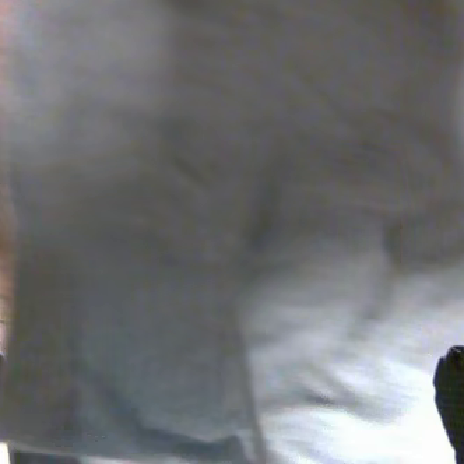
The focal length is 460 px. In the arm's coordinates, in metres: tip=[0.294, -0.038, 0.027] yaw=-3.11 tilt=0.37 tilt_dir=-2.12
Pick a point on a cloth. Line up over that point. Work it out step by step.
Cloth: pixel (193, 213)
Going straight down, the gripper lands at: (192, 307)
Gap right in the image ~ 0.001 m
Gap up in the image ~ 0.029 m
Image right, in the arm's axes = (cos(yaw), sin(yaw)) = (cos(-3.11), sin(-3.11)) = (-1.000, -0.032)
Image up, in the arm's axes = (-sin(yaw), cos(yaw)) = (0.032, -1.000)
Move = gap right * image right + gap up * image up = 0.001 * (-1.000, -0.032) + 0.029 * (0.032, -1.000) = (0.000, -0.029) m
New position = tip + move = (0.294, -0.038) + (0.000, -0.029) = (0.294, -0.067) m
Length of the move = sqrt(0.000**2 + (-0.029)**2) = 0.029 m
Lined up already (within 0.02 m)? 0.029 >= 0.02, so no
